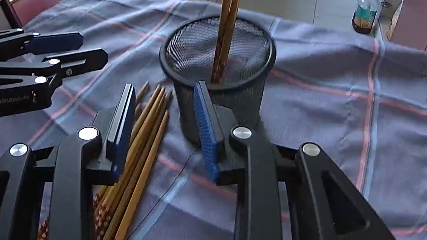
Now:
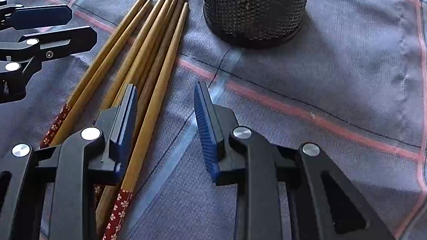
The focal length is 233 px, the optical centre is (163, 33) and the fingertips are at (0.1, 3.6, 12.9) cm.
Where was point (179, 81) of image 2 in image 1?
[158, 171]
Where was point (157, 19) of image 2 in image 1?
[145, 122]
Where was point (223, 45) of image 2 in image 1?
[191, 147]
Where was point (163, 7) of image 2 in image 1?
[150, 112]
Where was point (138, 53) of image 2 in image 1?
[129, 149]
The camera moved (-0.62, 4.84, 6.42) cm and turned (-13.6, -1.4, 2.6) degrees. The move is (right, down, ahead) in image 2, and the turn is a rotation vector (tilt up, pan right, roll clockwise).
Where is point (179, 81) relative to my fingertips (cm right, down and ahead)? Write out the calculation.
Same point in image 1: (158, 171)
Lens distortion: too large to triangulate
Depth: about 14.9 cm
Right of the camera = (x - centre x) * depth / focal length = (179 - 163) * 14.9 / 233 = 1.0 cm
Down from the camera = (y - centre y) * depth / focal length = (81 - 33) * 14.9 / 233 = 3.1 cm
From the fingertips = (right, down, depth) - fingertips = (1.0, 3.1, 14.9) - (0.1, 3.6, 12.9) = (0.9, -0.5, 2.0) cm
Between the fingers? no
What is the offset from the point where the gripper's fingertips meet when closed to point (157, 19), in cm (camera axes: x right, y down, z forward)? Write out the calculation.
Same point in image 1: (145, 122)
Lens distortion: too large to triangulate
Depth: about 18.0 cm
Right of the camera = (x - centre x) * depth / focal length = (157 - 163) * 18.0 / 233 = -0.5 cm
Down from the camera = (y - centre y) * depth / focal length = (19 - 33) * 18.0 / 233 = -1.1 cm
From the fingertips = (right, down, depth) - fingertips = (-0.5, -1.1, 18.0) - (0.1, 3.6, 12.9) = (-0.6, -4.7, 5.1) cm
Between the fingers? no
